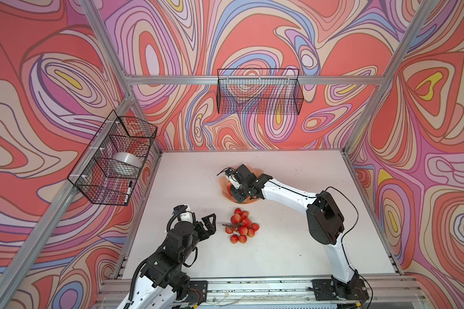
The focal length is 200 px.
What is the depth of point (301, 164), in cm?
116.8
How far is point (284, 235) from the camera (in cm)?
89.8
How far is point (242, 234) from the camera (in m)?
0.847
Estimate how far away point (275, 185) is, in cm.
64.8
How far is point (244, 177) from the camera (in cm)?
73.1
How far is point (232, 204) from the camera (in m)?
0.934
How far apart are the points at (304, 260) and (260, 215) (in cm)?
26.8
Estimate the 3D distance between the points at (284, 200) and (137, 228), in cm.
71.2
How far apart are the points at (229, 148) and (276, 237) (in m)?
0.633
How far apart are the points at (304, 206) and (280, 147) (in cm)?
76.9
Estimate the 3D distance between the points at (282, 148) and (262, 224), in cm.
55.0
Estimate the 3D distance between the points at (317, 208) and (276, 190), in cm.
14.3
